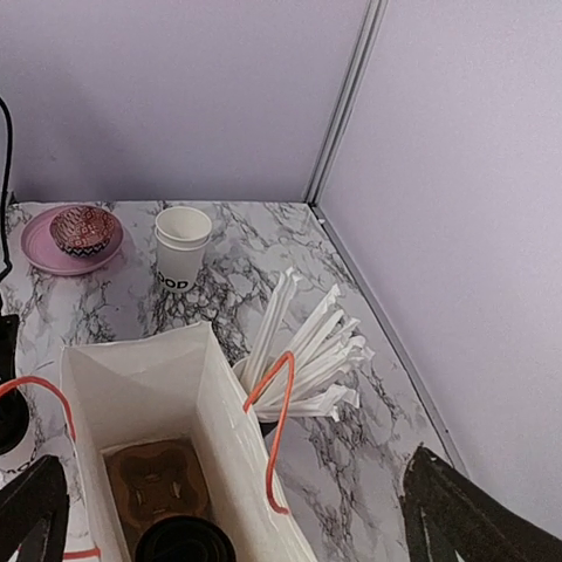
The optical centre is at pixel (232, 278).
I need the 3D location of the cup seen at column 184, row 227 in the camera's coordinate frame (x right, y down, z forward). What is it in millimeters?
(-78, -82, 650)
